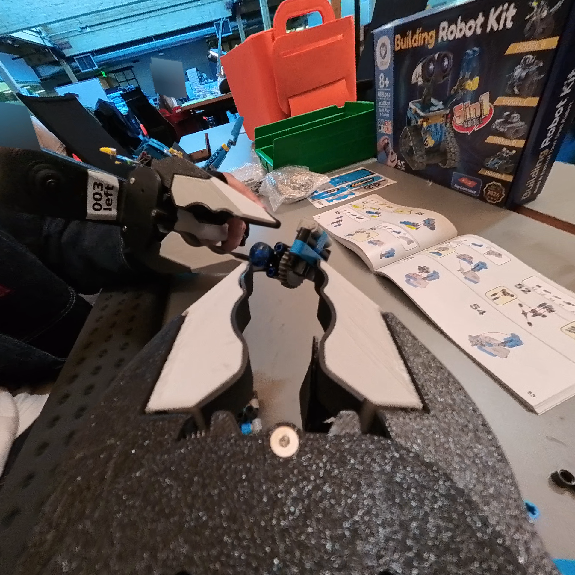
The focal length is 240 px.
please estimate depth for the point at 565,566 11.3 centimeters
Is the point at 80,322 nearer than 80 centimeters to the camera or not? yes
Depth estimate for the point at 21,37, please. 455.3 centimeters
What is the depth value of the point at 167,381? 6.8 centimeters
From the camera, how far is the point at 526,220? 31.7 centimeters
